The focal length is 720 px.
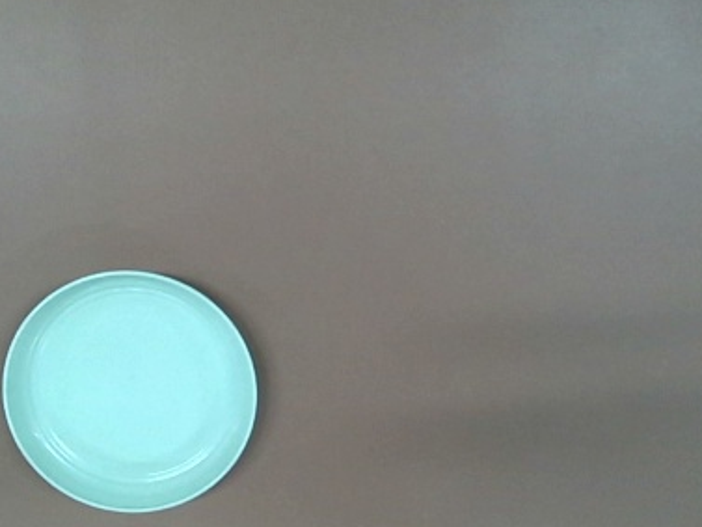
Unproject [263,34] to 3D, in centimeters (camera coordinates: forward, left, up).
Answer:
(54.4, 6.6, 16.9)

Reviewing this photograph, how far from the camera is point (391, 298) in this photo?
582 mm

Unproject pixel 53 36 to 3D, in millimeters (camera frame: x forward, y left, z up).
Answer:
(524, 221, 169)

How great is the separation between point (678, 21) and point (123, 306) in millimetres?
470

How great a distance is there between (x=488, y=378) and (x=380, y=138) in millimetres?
212

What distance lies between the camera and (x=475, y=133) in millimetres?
574

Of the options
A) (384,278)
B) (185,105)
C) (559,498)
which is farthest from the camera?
(559,498)

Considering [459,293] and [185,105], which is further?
[459,293]

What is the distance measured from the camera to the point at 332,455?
23.37 inches

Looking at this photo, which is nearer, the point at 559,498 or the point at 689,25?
the point at 689,25

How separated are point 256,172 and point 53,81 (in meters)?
0.166

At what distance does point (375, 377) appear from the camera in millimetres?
589

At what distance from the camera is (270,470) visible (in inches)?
23.19

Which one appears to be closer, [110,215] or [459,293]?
[110,215]

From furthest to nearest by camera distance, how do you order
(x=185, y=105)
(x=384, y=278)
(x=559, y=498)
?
(x=559, y=498), (x=384, y=278), (x=185, y=105)

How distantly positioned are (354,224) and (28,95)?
0.872 feet

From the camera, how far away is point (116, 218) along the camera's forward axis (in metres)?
0.546

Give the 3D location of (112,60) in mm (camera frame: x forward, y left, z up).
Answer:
(532, 178, 151)

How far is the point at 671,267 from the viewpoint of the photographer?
608 mm

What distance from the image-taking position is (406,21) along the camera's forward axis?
0.557 metres

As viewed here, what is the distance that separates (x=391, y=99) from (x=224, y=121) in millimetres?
127

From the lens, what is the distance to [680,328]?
0.616 meters

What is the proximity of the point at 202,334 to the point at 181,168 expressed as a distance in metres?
0.129
